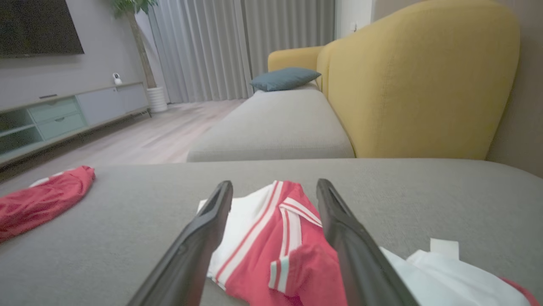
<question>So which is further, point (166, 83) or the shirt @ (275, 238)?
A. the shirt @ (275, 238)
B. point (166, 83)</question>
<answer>B</answer>
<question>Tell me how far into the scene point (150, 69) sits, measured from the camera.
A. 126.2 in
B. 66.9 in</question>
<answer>A</answer>
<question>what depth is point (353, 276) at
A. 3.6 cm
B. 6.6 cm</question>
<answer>B</answer>
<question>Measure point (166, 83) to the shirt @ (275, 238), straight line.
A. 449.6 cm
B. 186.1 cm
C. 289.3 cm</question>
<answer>A</answer>
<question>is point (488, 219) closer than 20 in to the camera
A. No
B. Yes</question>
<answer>B</answer>
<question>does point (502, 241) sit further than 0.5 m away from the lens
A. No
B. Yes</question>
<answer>A</answer>
